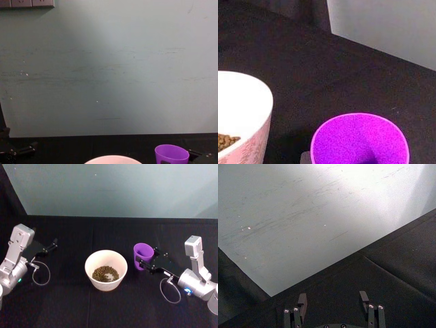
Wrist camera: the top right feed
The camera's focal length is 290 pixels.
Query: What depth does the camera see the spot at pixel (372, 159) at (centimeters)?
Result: 17 cm
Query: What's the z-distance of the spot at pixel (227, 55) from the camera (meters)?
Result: 0.51 m
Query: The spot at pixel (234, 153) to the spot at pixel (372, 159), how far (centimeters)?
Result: 9 cm
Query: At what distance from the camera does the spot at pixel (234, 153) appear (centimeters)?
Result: 19 cm
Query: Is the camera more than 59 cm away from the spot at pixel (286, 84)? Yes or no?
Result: No
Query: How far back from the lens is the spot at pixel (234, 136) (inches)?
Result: 11 in
